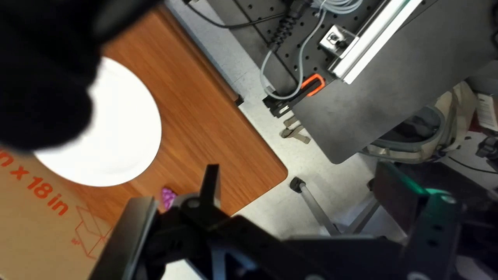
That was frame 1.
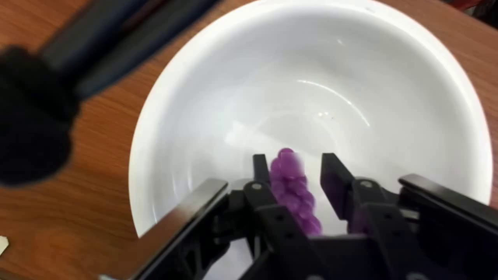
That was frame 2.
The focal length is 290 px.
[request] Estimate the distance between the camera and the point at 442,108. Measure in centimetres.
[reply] Roughly 17 cm.
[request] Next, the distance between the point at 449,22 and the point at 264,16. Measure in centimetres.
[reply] Roughly 18 cm.
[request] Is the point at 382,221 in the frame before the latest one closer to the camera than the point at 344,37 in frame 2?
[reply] No.
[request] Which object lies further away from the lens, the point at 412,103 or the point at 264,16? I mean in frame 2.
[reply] The point at 412,103.
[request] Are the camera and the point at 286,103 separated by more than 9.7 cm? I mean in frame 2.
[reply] Yes.
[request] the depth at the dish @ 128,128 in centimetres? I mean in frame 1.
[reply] Roughly 48 cm.
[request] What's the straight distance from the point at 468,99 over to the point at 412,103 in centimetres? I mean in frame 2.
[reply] Roughly 3 cm.
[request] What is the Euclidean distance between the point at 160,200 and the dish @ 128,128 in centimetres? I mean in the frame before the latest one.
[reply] Roughly 16 cm.
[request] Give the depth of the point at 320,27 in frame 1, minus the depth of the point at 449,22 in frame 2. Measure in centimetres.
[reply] 25 cm.
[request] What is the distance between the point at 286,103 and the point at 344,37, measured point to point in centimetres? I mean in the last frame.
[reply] Roughly 6 cm.
